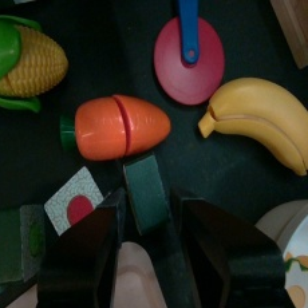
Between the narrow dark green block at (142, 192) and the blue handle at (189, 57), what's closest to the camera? The narrow dark green block.
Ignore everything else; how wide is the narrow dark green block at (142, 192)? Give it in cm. 2.1 cm.
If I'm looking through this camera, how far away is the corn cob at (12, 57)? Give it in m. 0.133 m.
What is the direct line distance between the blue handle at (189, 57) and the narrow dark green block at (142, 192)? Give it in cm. 8.5 cm.
